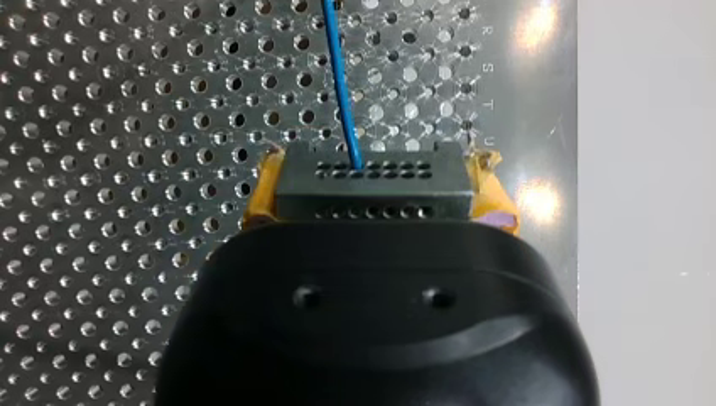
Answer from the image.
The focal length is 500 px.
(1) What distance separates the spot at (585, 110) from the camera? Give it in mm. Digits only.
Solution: 289
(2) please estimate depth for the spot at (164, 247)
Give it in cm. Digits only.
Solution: 29.9
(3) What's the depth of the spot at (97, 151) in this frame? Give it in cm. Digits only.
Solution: 29.3
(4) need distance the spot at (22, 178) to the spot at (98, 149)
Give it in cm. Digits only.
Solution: 4.9
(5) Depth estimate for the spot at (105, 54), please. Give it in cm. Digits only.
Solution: 28.7
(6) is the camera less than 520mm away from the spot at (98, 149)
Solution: Yes.
